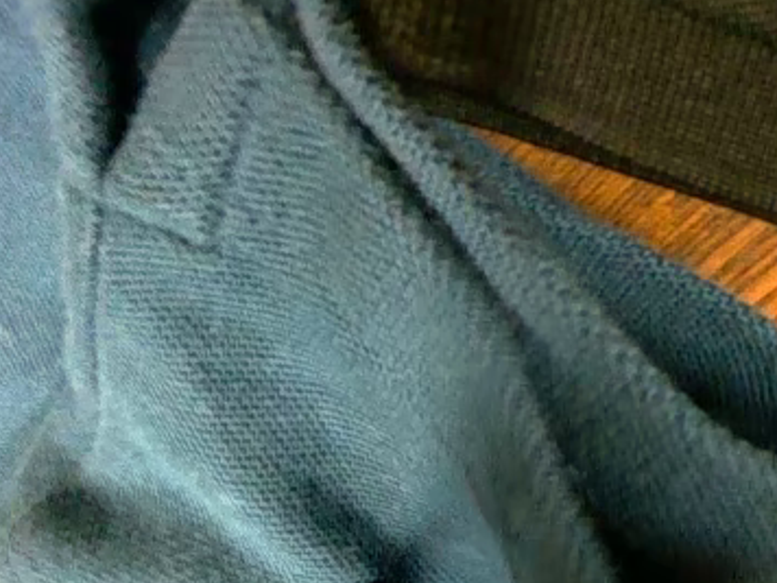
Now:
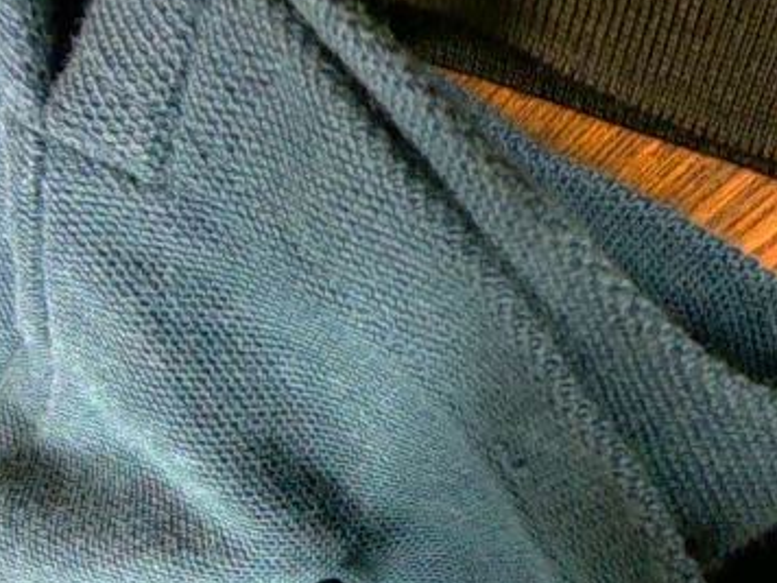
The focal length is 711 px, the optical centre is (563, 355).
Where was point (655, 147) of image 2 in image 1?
[670, 197]
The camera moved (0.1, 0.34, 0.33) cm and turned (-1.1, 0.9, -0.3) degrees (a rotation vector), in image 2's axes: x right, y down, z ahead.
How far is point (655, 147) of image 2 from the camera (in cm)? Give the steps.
In image 1: (670, 197)
Lens distortion: small
Corrected for the turn = (670, 197) rotated by (1.1, -0.9, 0.3) degrees = (660, 184)
Disparity in y = 184 − 147 = 37 px
Pixels from centre = 184 − 355 = -171 px
Depth = (focal length × move down − pixels from centre × move ahead) / disparity = (711 × 0.34 − (-171) × 0.33) / 37 = (241.74 − (-56.43)) / 37 = 298.17 / 37 = 8.1 cm
